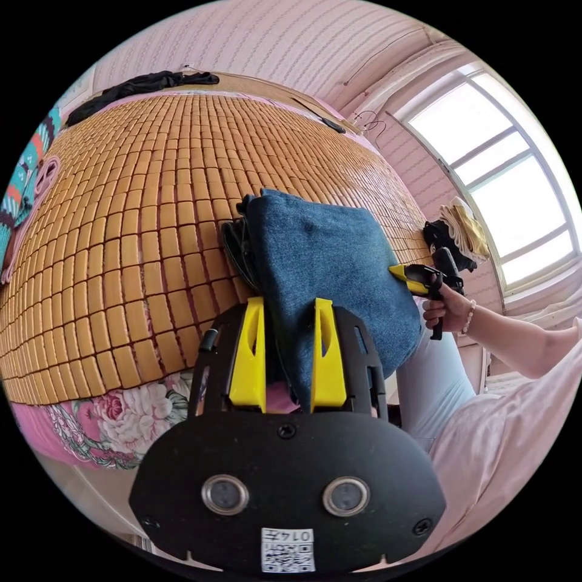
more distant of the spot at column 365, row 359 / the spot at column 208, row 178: The spot at column 208, row 178
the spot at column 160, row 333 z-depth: 5.5 inches
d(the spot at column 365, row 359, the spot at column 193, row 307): 6.7 inches
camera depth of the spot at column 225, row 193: 8.8 inches
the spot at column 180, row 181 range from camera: 7.5 inches
